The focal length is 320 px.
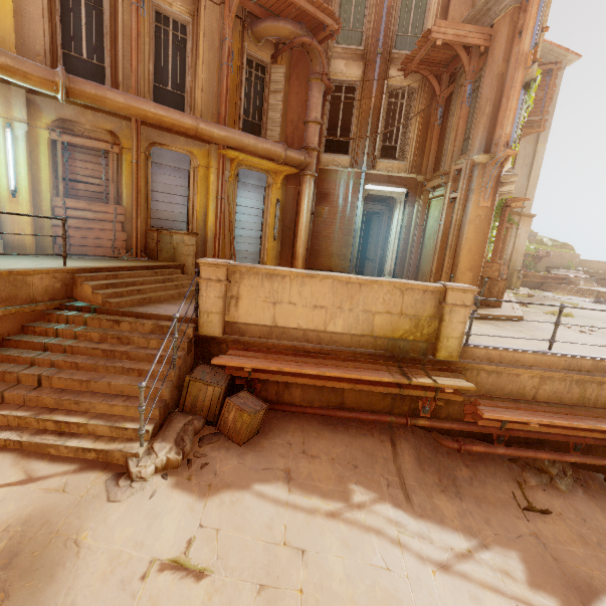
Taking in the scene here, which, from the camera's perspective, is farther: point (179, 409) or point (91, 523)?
point (179, 409)

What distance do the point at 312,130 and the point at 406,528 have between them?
12064 millimetres

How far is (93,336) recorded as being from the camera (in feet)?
19.5

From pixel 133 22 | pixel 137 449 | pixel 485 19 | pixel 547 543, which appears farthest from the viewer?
pixel 485 19

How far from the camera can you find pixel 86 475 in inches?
165

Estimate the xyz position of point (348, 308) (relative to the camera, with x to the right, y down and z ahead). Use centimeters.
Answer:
(89, 10, 637)

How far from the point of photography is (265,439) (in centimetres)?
576

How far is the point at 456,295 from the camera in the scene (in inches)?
245

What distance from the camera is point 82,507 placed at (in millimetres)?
3784

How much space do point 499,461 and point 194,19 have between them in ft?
46.9

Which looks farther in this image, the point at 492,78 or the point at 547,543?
the point at 492,78

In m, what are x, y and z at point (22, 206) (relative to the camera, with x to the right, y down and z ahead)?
(-6.97, -2.39, 7.88)

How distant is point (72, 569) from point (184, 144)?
10517 millimetres

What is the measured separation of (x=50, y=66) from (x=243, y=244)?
7039 millimetres

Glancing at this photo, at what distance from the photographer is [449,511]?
5.36m

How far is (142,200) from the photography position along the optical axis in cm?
973

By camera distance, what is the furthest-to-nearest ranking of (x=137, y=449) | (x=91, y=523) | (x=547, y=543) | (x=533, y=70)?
(x=533, y=70), (x=547, y=543), (x=137, y=449), (x=91, y=523)

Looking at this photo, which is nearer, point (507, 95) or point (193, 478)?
point (193, 478)

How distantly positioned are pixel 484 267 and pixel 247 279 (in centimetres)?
897

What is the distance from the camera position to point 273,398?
6.63 meters

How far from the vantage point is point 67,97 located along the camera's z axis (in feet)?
24.6

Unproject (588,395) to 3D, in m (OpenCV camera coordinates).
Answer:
(5.74, 1.87, 6.57)

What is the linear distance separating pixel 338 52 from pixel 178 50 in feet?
19.5
